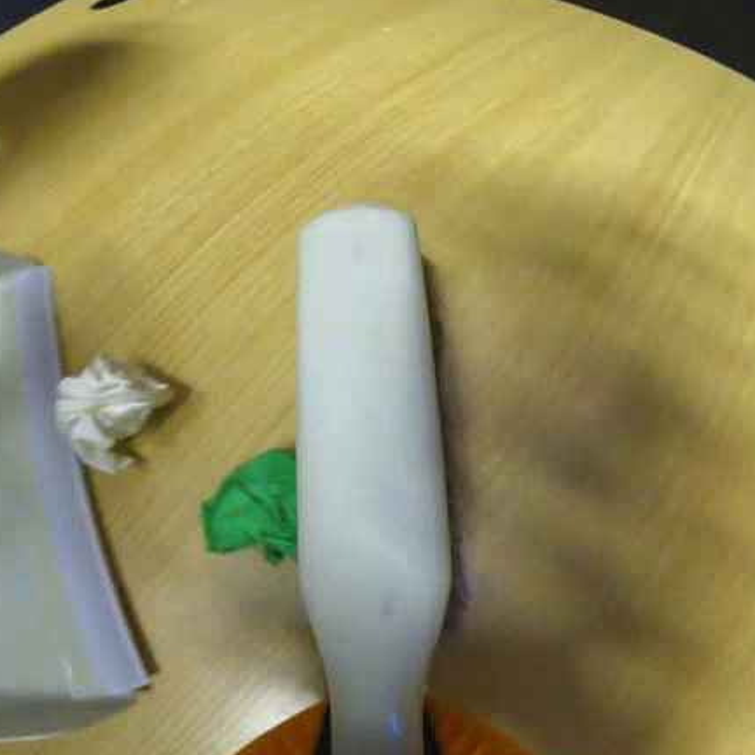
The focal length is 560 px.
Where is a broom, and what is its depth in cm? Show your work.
Location: (371, 430)
Opposite edges: (311, 627), (442, 625)
Span in pixels = sqrt((442 - 311)^2 + (627 - 625)^2) = 131 px
True span: about 2.7 cm
Distance = focal length * true span / span in pixels = 560 * 2.7 / 131 = 11.5 cm
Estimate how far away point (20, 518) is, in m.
0.193
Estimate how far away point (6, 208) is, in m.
0.240
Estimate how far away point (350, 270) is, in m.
0.128
